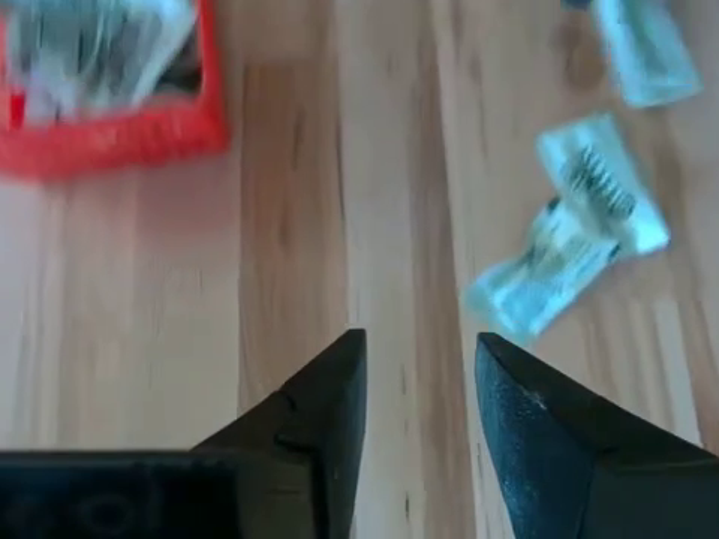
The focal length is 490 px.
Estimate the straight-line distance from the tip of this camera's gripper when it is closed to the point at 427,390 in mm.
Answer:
80

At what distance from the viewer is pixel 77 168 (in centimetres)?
20.2

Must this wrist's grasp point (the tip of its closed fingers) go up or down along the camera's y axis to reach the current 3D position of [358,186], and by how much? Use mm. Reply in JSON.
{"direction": "up", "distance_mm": 55}

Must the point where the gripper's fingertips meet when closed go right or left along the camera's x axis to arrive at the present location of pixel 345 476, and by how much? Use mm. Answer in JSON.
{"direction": "left", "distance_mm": 18}

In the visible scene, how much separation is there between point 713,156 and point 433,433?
0.165 meters

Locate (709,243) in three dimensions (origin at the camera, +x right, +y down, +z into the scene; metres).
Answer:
(0.143, -0.011, 0.190)

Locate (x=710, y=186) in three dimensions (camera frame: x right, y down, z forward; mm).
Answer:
(147, -35, 195)

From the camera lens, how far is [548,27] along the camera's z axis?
0.700 ft

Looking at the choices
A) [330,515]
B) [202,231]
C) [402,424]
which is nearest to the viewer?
[330,515]

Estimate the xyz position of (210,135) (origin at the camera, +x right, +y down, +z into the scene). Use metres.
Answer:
(-0.057, -0.051, 0.189)

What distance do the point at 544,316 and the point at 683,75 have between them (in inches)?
5.00

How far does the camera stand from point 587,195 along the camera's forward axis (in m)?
0.195

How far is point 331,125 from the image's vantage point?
8.21 inches

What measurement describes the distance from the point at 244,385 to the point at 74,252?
90 millimetres

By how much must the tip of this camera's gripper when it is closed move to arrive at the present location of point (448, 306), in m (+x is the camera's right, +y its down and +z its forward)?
(0.020, -0.006, 0.082)

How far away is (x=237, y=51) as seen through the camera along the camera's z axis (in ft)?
0.714

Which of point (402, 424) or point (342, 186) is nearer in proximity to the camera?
point (402, 424)

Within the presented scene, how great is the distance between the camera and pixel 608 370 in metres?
0.181

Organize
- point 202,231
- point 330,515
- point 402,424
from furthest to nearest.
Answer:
point 202,231 → point 402,424 → point 330,515

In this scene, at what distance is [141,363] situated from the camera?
0.192 m

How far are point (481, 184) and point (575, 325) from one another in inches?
2.68

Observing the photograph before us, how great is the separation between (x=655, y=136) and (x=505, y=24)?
0.269 feet

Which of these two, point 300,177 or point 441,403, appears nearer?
point 441,403

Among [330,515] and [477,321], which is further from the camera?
[477,321]

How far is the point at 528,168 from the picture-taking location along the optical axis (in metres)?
0.200

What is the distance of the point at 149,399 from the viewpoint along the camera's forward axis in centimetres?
18.9
